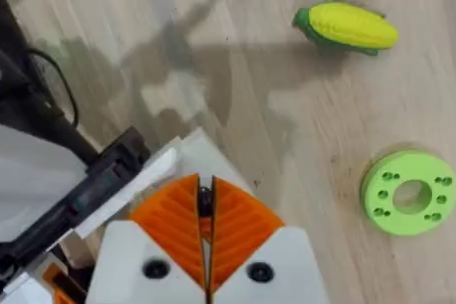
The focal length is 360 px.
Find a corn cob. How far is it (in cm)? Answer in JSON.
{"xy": [348, 28], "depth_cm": 31.1}
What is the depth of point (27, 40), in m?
0.357
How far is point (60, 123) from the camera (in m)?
0.205
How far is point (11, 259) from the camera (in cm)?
20.4
